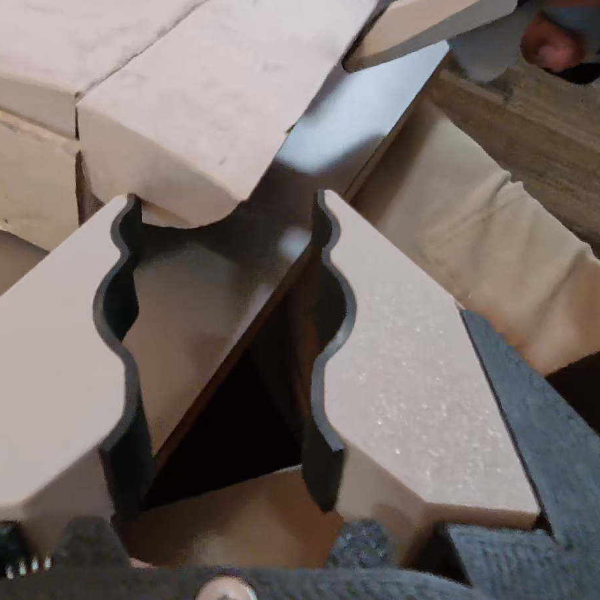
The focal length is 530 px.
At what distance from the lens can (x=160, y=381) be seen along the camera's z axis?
0.18 meters

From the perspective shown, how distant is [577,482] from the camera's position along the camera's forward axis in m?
0.07

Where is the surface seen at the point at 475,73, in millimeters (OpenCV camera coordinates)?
(74, -100, 235)

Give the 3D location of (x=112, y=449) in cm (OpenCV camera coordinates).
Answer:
(-2.5, 1.9, 6.9)

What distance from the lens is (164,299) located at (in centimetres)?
19.5

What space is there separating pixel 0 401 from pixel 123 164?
88 mm

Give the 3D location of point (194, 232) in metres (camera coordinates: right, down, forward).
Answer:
(-0.045, -0.029, 0.214)

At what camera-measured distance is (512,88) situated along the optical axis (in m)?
1.67

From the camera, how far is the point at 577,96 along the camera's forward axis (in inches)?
68.08

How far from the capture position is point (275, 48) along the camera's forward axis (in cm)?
17.4

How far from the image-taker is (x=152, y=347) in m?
0.18

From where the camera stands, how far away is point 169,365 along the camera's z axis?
0.598ft

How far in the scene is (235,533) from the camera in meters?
0.24
